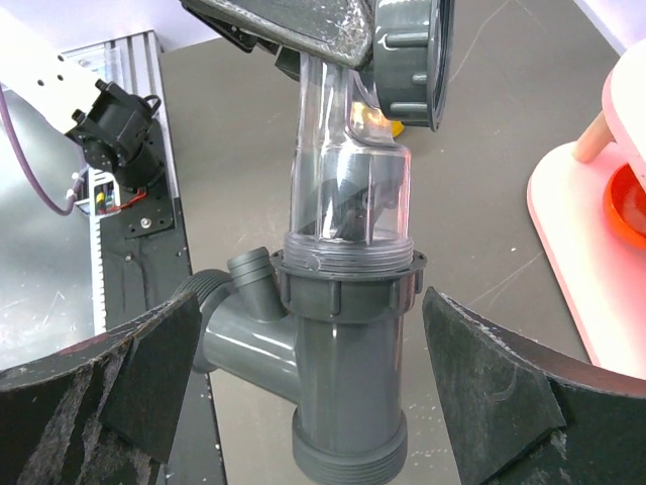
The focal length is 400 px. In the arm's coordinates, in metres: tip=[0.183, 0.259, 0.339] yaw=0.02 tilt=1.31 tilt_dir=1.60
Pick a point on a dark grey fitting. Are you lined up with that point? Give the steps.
Dark grey fitting: pixel (326, 354)
Where the gripper would land if lowered vertically: (313, 300)
Offset right in the picture ≈ 0.005 m
Offset up in the picture ≈ -0.016 m
Picture right, in the arm's axes = (cos(yaw), sin(yaw)) = (cos(0.02), sin(0.02)) = (1.000, 0.020)
Picture up, in the arm's axes = (-sin(yaw), cos(yaw)) = (-0.020, 1.000)
Move = offset right × picture right + offset up × picture up = 0.005 × (1.000, 0.020) + (-0.016) × (-0.020, 1.000) = (0.005, -0.016) m
Target = tip + move = (0.183, 0.259) + (0.005, -0.016) = (0.188, 0.243) m
Length of the move = √(0.005² + (-0.016)²) = 0.017 m
Lined up (within 0.02 m)? 0.017 < 0.02, so yes
